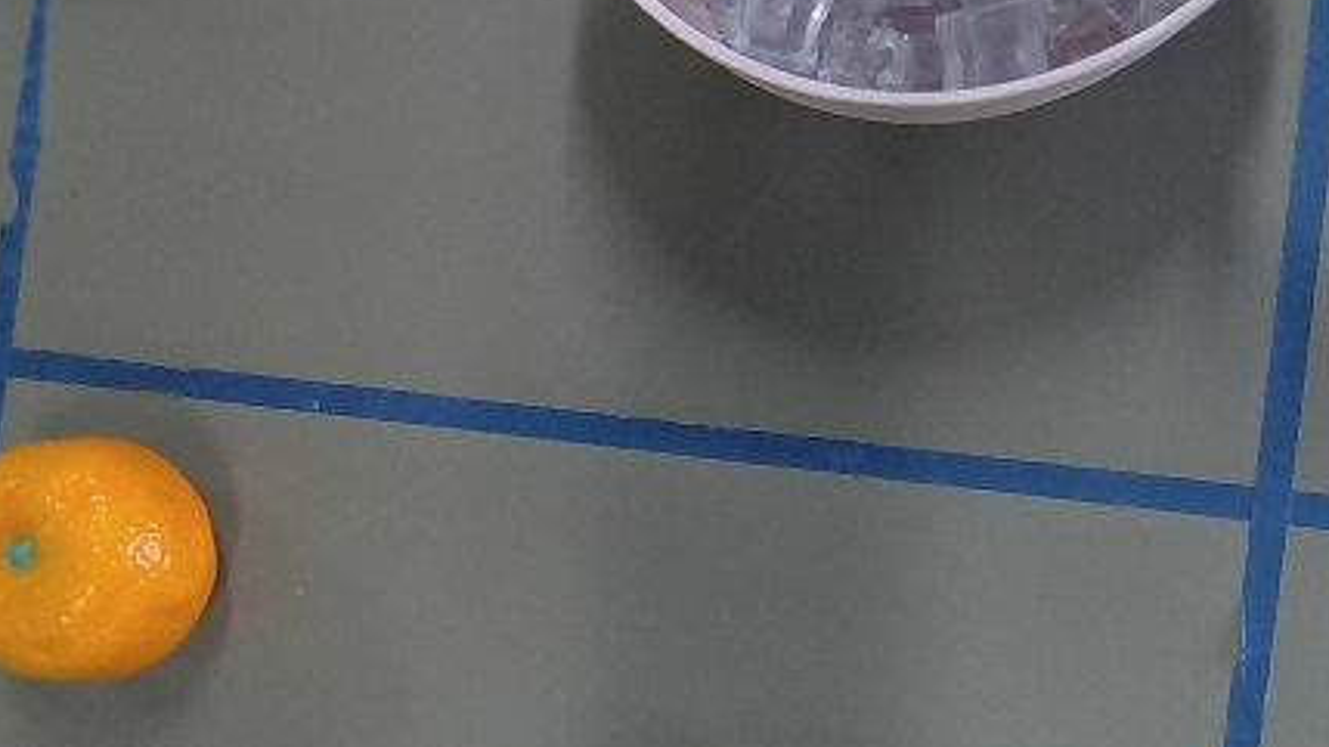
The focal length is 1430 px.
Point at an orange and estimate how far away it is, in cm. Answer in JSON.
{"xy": [75, 550], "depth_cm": 40.5}
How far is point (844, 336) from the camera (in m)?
0.43
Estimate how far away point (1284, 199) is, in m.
0.41
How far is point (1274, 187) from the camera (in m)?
0.41
